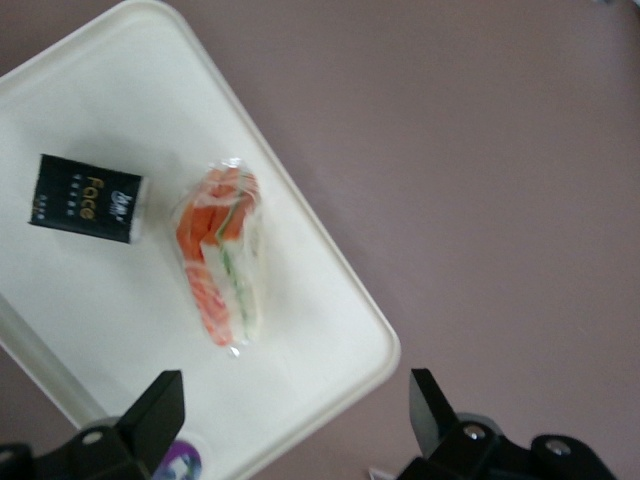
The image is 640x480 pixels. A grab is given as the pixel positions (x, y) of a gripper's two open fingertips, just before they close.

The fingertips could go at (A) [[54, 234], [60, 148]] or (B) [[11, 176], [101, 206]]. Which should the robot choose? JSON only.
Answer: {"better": "A", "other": "finger_hits_object"}

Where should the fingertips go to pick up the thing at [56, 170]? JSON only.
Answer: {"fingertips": [[90, 245], [108, 154]]}

